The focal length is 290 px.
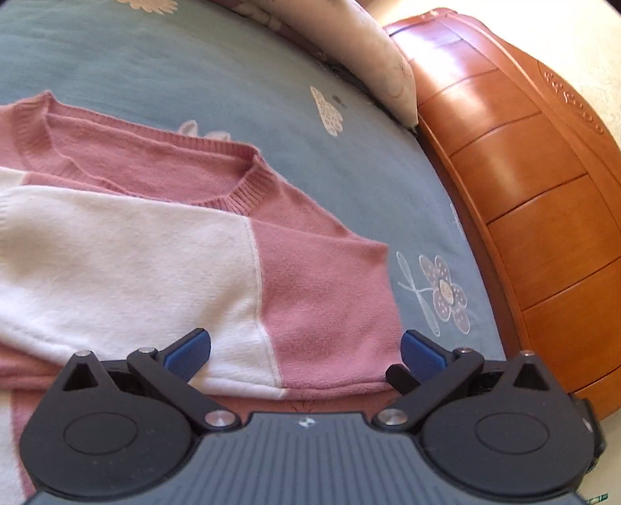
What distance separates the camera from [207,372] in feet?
0.450

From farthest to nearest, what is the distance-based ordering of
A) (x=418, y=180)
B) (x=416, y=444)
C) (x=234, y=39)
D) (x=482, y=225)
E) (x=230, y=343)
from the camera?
(x=482, y=225) → (x=418, y=180) → (x=234, y=39) → (x=230, y=343) → (x=416, y=444)

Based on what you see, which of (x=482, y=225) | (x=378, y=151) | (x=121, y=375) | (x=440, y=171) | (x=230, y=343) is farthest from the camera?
(x=440, y=171)

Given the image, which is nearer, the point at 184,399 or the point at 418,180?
the point at 184,399

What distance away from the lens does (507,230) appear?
667 millimetres

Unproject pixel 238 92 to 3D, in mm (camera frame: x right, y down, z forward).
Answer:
(-86, -193, 308)

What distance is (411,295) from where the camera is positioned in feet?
1.179

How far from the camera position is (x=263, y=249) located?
0.202m

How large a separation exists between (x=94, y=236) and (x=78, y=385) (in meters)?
0.091

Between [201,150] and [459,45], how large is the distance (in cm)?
126.5

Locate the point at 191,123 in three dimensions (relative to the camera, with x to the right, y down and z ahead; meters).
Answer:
(-0.107, -0.118, 0.233)

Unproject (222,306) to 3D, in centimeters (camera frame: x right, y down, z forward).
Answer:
(-5.1, 3.1, 16.3)

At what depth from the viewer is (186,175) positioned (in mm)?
203

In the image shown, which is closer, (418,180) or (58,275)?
(58,275)

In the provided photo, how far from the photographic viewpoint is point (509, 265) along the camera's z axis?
64.7cm

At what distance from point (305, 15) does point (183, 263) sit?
2.058 feet

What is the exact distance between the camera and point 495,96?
756 mm

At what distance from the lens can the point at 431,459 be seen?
42 mm

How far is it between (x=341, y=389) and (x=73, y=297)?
177 millimetres

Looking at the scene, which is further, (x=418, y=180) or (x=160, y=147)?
(x=418, y=180)

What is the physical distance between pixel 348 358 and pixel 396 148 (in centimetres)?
57.6

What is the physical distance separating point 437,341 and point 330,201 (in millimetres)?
233

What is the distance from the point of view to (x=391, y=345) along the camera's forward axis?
24.9 centimetres
